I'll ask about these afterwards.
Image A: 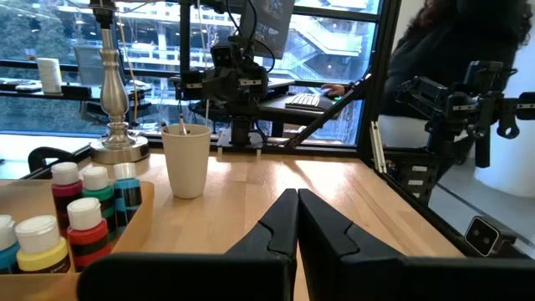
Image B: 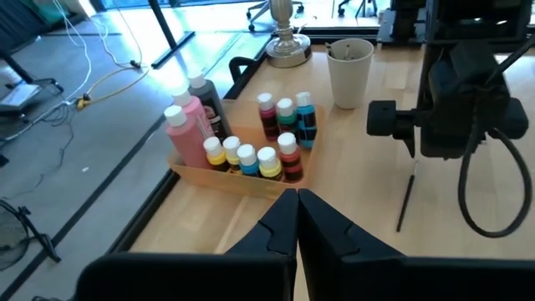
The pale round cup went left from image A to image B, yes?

No

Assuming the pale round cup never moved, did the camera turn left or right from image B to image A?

Right

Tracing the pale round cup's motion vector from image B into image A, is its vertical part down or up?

Down

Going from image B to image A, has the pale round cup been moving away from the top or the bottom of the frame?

The top

